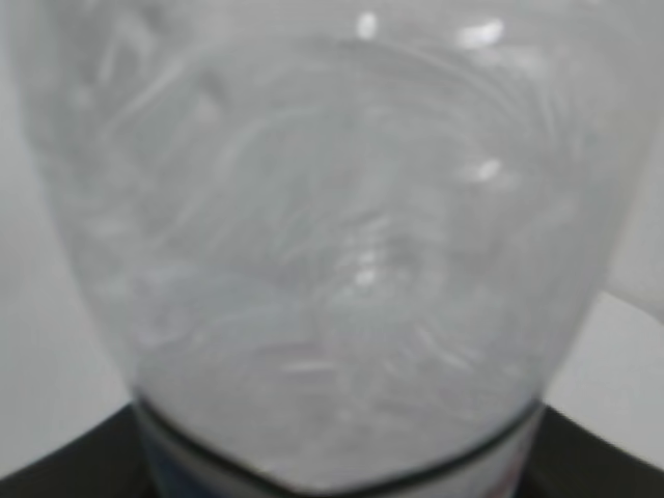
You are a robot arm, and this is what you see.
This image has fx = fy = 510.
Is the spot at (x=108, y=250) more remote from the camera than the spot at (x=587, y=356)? No.
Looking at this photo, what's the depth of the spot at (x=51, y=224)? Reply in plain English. Roughly 30.4 cm.
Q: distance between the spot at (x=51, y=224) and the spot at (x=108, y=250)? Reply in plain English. It comes to 4.4 cm.
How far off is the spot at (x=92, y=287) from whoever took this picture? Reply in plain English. The spot at (x=92, y=287) sits about 28.2 cm away.
